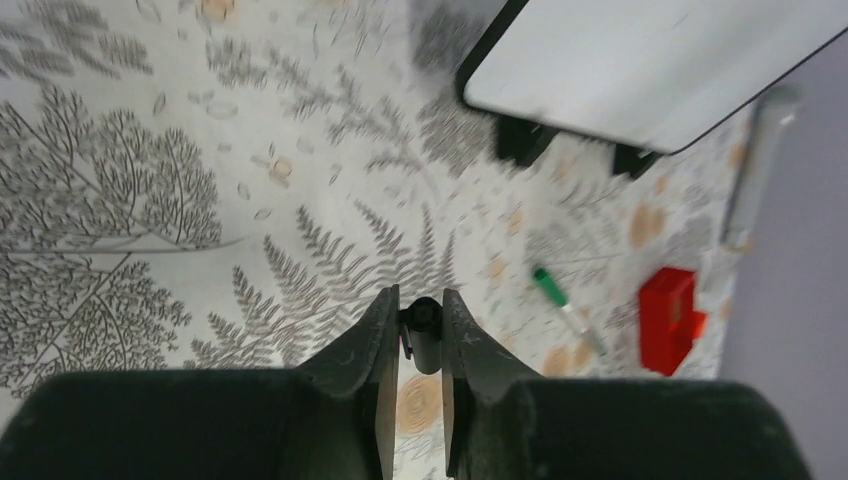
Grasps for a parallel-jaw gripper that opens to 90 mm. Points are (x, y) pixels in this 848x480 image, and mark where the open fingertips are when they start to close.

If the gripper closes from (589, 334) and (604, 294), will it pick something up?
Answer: No

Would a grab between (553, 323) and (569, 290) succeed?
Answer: Yes

